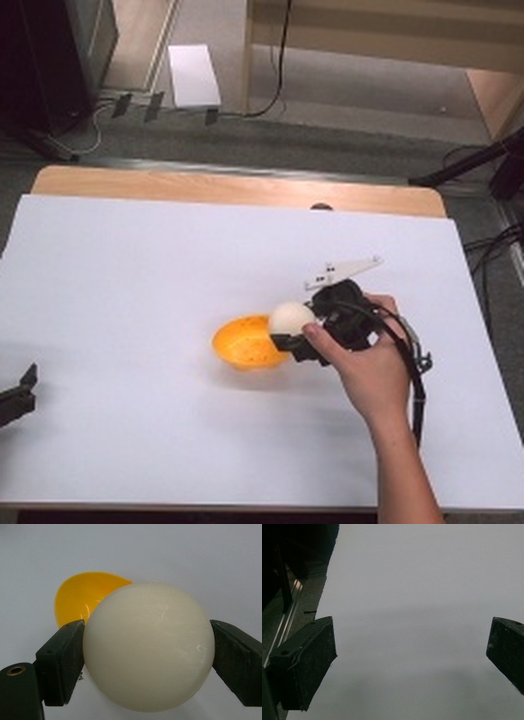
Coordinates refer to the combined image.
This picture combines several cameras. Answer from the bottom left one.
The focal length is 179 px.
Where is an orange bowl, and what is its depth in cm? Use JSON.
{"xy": [82, 597], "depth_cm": 17.5}
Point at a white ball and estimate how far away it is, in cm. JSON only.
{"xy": [148, 646], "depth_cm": 8.1}
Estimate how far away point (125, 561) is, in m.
0.239
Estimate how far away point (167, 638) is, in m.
0.082
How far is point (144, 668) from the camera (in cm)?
8.1
